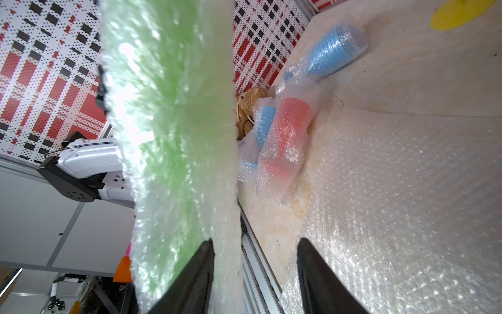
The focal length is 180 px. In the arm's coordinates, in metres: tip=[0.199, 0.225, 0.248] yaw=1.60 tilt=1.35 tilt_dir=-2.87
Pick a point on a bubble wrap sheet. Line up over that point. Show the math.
Bubble wrap sheet: at (403, 220)
Spot straight below the gripper: (395, 304)
Gap right in the picture ≈ 0.050 m
Gap up in the picture ≈ 0.077 m
Picture right, in the arm's axes = (cos(yaw), sin(yaw)) = (cos(1.60), sin(1.60)) = (-0.029, 1.000)
Picture up, in the arm's axes = (-sin(yaw), cos(yaw)) = (-1.000, -0.029)
Move = gap right · picture right + gap up · picture up = 0.050 · (-0.029, 1.000) + 0.077 · (-1.000, -0.029) = (-0.078, 0.048) m
New position = tip + move = (0.199, 0.225) + (-0.078, 0.048) = (0.121, 0.273) m
Distance to move = √((-0.078)² + 0.048²) = 0.092 m
Lined up before moving (within 0.02 m)? 0.092 ≥ 0.02, so no
